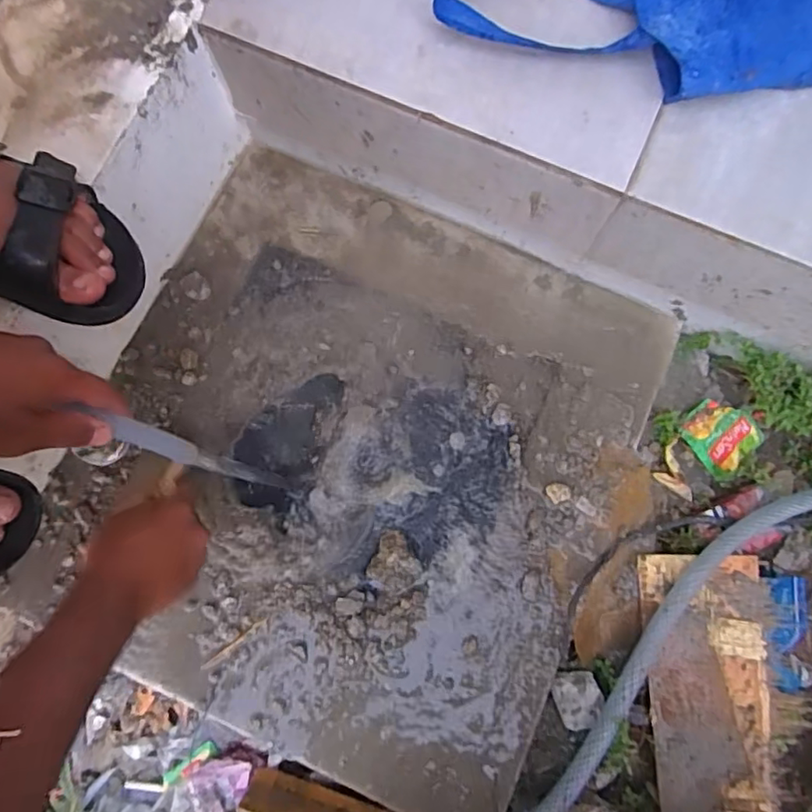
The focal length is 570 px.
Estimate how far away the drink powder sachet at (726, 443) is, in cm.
59.6
